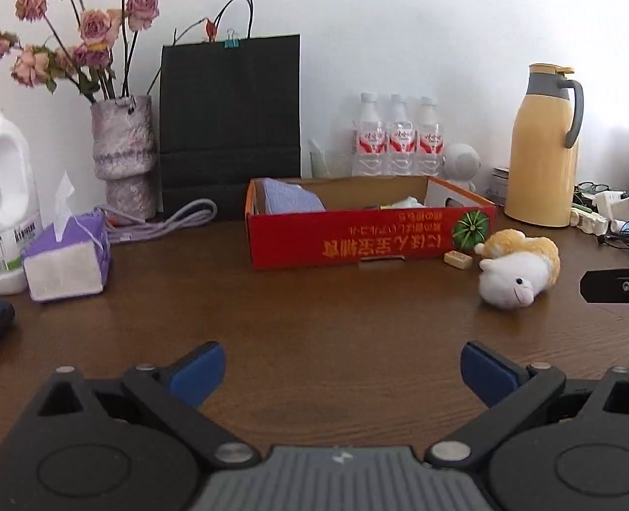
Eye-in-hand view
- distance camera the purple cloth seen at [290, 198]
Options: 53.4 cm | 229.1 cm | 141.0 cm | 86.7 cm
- 53.4 cm
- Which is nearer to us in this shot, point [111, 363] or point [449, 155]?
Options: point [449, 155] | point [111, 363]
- point [111, 363]
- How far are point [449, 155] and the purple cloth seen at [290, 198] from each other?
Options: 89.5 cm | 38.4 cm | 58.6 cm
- 38.4 cm
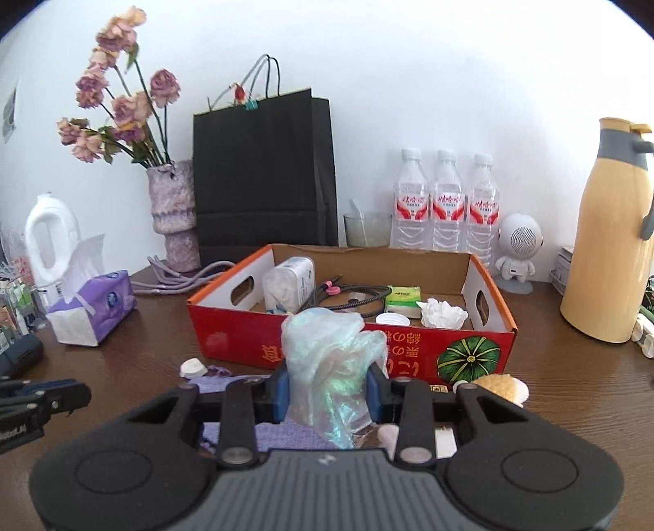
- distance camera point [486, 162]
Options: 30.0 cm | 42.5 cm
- 42.5 cm
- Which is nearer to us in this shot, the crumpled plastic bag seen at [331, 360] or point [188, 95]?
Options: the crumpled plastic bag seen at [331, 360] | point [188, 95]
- the crumpled plastic bag seen at [331, 360]
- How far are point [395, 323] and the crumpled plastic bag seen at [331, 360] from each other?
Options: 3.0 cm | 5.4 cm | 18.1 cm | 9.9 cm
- 18.1 cm
